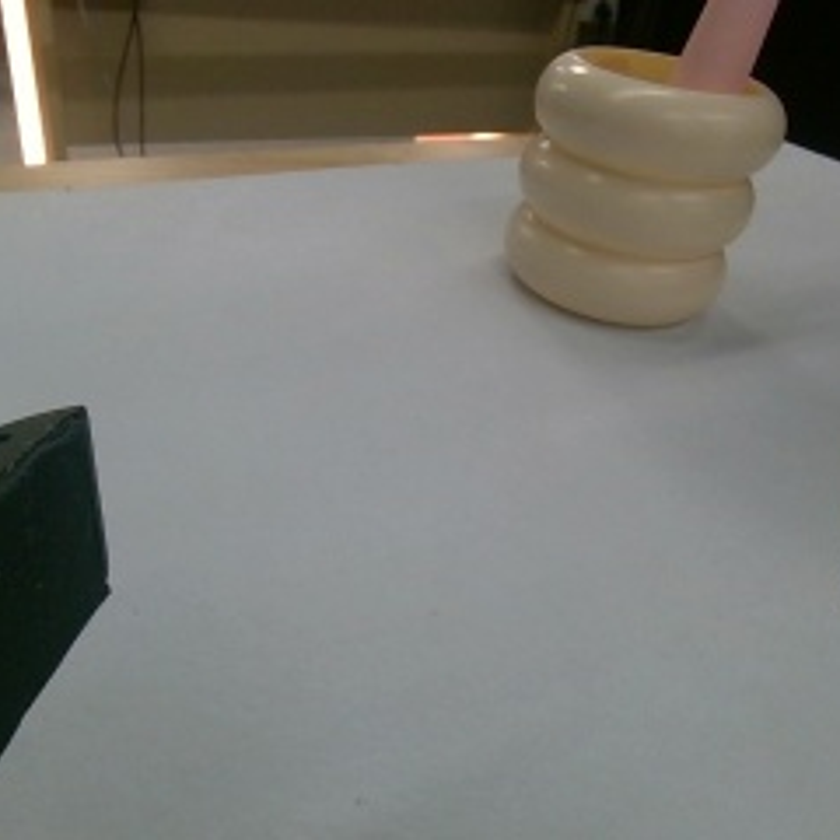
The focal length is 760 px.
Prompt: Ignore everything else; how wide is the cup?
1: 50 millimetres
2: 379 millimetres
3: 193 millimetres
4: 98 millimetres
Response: 4

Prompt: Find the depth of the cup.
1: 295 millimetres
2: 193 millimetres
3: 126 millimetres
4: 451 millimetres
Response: 1

